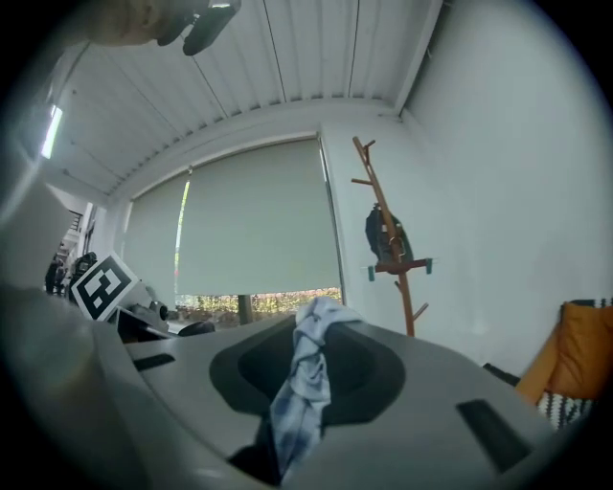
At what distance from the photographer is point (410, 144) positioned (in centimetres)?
113.0

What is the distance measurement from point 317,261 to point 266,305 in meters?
0.624

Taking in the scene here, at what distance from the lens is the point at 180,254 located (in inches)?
50.64

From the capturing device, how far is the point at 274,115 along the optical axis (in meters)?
1.213

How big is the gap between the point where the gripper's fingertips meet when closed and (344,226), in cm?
97.1

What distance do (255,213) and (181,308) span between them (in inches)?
57.61

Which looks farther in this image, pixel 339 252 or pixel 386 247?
pixel 339 252

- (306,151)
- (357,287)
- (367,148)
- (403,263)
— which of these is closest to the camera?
(403,263)

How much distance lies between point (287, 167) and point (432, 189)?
1.409m

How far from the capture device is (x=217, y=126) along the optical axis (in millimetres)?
1219

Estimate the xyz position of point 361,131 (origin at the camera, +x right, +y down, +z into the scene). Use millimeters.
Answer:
(531, -1186, 1191)

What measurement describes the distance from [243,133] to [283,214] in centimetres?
115.5

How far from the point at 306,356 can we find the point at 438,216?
4.741 ft

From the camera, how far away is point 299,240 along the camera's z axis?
1.220 metres

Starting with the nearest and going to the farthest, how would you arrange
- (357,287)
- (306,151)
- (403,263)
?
(403,263)
(357,287)
(306,151)

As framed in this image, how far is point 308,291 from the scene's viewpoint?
46.04 inches

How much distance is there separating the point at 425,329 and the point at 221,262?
178.9 centimetres

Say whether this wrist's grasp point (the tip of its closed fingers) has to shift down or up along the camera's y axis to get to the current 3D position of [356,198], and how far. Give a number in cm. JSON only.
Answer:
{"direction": "up", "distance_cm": 43.6}

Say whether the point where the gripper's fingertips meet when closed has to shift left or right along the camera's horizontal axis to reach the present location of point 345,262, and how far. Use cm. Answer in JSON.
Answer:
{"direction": "right", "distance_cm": 27.2}

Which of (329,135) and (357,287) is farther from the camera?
(329,135)

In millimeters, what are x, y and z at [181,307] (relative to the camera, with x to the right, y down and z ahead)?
(-1521, 709, 1329)

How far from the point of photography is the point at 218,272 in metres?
1.209

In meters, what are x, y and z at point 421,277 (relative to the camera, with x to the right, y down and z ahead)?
(0.834, 0.213, 0.907)

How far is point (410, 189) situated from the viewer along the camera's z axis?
104.3cm

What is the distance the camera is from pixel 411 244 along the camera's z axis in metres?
0.960

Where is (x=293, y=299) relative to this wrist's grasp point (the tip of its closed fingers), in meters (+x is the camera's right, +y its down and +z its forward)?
(-0.131, 0.400, 1.142)

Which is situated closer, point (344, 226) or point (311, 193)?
point (344, 226)
